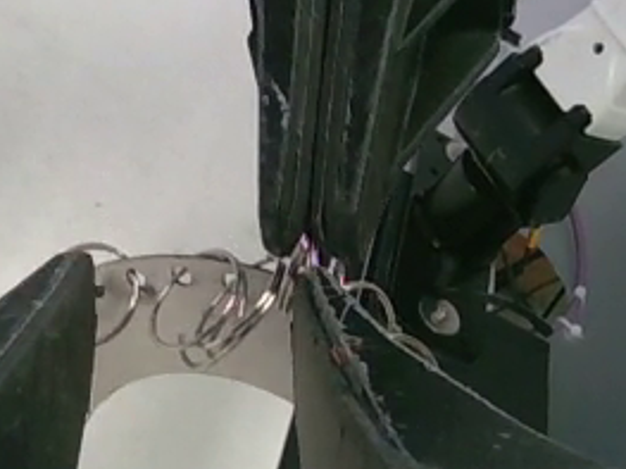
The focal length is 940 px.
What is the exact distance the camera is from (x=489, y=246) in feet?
2.083

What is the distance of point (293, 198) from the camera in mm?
162

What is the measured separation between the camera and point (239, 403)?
0.502 meters

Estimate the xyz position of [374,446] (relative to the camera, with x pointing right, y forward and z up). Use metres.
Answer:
(0.005, 0.079, -0.017)

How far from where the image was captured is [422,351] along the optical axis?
1.944ft

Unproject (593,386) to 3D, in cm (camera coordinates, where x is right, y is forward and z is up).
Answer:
(18.5, 65.1, -10.0)

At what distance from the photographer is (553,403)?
621 mm

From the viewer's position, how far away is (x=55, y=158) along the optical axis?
1.769 ft

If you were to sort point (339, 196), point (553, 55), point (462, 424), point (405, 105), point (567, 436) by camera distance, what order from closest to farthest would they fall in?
point (462, 424), point (339, 196), point (405, 105), point (553, 55), point (567, 436)

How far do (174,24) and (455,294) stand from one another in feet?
0.897

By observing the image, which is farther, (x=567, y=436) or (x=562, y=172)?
(x=567, y=436)

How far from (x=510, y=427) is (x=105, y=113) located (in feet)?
1.720

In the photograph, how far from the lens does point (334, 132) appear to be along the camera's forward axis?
16.1cm

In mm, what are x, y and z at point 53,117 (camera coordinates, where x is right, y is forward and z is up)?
(-158, 556, 71)

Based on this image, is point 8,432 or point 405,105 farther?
point 405,105

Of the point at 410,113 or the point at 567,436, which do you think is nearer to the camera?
the point at 410,113

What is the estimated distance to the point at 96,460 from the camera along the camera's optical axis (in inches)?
17.42

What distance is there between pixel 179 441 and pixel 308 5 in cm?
35.0

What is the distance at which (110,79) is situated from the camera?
601 millimetres

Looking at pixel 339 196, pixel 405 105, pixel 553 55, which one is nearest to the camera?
pixel 339 196

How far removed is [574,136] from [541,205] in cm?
4.9

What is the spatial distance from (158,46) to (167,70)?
0.94 inches

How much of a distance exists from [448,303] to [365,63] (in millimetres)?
468
